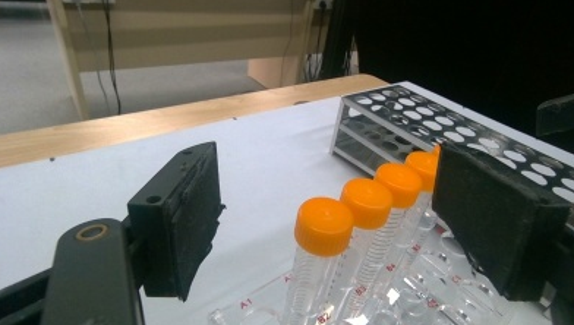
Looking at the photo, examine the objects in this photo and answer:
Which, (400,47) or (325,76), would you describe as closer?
(400,47)

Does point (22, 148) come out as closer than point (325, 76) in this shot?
Yes

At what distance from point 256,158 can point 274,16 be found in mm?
1499

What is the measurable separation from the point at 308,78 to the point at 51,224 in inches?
70.19

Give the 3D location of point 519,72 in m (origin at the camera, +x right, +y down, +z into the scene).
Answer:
(0.732, -0.284, 0.974)

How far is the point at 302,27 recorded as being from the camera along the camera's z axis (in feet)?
5.772

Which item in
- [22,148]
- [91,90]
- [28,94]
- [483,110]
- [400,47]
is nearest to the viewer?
[22,148]

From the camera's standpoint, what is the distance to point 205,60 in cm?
158.7

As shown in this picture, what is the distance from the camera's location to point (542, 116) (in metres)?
0.220

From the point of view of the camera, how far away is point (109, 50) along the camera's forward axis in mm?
1305

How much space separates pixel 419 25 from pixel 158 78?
174.0 cm

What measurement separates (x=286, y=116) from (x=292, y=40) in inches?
57.79

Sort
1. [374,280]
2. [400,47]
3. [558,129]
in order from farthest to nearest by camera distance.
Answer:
[400,47] → [558,129] → [374,280]

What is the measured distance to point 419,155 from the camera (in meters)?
0.158

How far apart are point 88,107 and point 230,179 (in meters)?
1.606

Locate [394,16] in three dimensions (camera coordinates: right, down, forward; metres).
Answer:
(0.452, -0.612, 1.311)

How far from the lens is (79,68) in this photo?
1.311 m

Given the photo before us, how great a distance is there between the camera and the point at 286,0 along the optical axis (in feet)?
5.337

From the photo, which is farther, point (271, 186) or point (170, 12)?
point (170, 12)

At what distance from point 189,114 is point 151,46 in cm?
115.4

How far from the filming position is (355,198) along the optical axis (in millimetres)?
126

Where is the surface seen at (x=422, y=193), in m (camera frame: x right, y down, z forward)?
(0.066, 0.015, 0.153)

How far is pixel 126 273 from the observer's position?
0.171 ft
